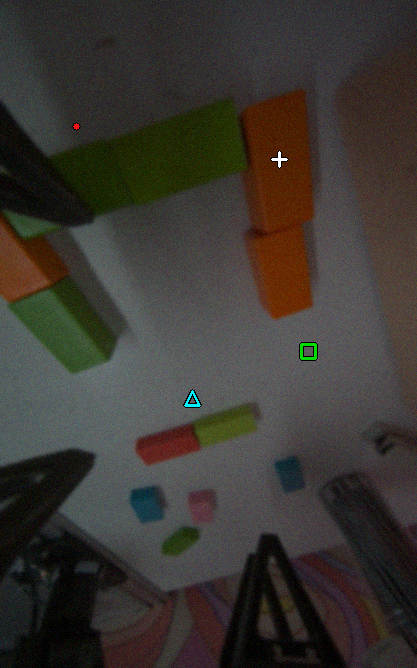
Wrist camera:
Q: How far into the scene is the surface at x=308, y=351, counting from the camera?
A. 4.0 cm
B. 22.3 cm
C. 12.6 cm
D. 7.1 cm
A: B
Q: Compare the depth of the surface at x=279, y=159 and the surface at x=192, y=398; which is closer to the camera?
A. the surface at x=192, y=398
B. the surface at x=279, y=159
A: B
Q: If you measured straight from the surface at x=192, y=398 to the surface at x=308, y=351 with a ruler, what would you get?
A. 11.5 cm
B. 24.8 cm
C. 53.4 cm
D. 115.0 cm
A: A
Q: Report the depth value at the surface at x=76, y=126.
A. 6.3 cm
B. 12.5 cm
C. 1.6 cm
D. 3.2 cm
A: B
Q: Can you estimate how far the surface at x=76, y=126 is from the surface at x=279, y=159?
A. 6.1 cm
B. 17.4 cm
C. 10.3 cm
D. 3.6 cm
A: C
